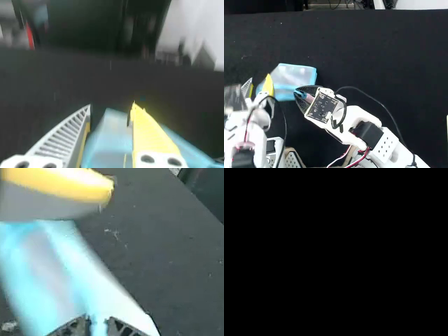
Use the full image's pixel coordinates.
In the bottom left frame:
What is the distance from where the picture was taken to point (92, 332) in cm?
12.8

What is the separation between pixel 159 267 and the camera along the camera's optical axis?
1.451 feet

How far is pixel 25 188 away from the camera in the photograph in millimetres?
114

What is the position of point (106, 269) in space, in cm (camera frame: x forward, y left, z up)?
(41.2, 0.6, -1.9)

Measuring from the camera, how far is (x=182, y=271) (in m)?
0.45

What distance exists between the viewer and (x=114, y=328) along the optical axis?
126 mm

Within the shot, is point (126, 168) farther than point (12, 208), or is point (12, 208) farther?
point (126, 168)

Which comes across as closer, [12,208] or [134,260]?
[12,208]

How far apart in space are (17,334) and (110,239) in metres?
0.17

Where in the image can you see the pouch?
(47, 283)

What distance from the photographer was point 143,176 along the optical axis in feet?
1.86

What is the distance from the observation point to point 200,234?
51.4 centimetres

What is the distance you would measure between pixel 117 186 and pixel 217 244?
0.516ft

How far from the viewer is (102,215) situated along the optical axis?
18.69 inches

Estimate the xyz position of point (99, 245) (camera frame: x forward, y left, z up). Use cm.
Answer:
(43.5, 1.4, 0.7)

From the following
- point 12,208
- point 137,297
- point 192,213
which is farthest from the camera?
point 192,213

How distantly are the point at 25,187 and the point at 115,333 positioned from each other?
53mm

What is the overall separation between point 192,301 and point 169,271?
45 millimetres
